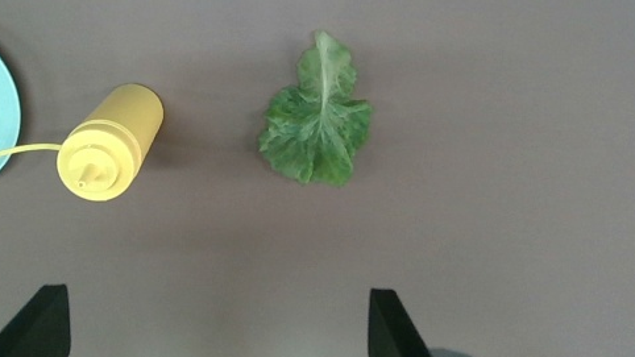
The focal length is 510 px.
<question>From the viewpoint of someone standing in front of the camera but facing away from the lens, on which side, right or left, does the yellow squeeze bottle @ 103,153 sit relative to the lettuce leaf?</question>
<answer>left</answer>
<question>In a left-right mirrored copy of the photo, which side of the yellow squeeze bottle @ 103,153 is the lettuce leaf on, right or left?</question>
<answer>left</answer>
